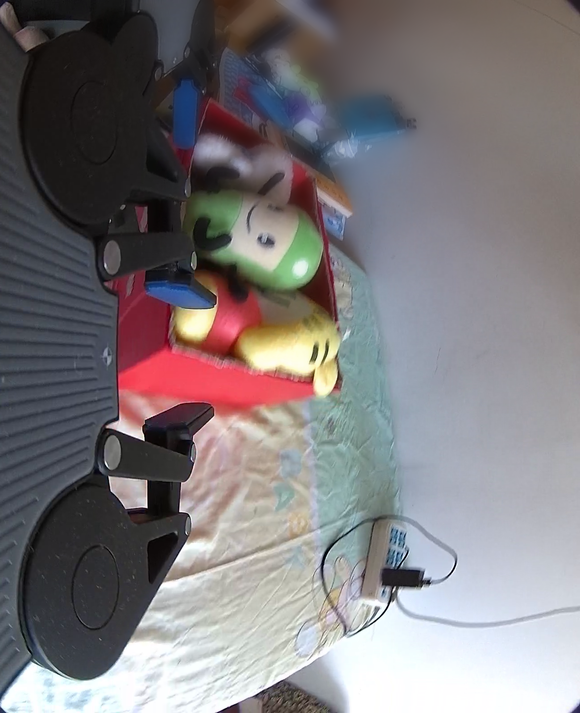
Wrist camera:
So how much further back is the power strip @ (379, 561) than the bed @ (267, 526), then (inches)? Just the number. 4.8
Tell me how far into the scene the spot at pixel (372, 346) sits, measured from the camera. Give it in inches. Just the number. 28.1
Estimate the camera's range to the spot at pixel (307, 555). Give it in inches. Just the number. 15.8
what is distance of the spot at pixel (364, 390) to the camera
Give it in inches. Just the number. 25.0
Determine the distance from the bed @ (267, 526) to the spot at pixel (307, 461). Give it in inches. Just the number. 4.6
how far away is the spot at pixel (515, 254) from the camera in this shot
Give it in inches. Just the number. 22.2
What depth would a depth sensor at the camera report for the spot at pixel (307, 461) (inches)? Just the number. 17.8
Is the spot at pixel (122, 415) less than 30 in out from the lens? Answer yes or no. Yes.
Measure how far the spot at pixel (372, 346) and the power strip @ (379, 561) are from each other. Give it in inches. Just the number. 17.5
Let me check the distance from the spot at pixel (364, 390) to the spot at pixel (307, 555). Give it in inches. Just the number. 13.3
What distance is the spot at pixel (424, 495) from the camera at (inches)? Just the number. 24.1
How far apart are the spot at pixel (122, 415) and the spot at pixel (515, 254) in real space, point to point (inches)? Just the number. 29.6
